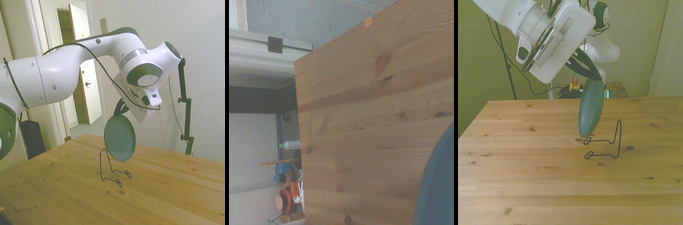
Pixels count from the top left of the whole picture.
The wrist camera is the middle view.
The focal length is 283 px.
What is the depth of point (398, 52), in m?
0.53
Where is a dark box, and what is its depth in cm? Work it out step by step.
Pixel: (250, 99)
Opposite edges: (251, 113), (252, 87)
Apparent size = √((252 - 251)² + (113 - 87)²) = 26 px
True size ≈ 18.2 cm
Depth = focal length × true size / apparent size = 283 × 18.2 / 26 = 198.1 cm
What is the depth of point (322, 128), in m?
0.72
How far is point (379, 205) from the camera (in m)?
0.57
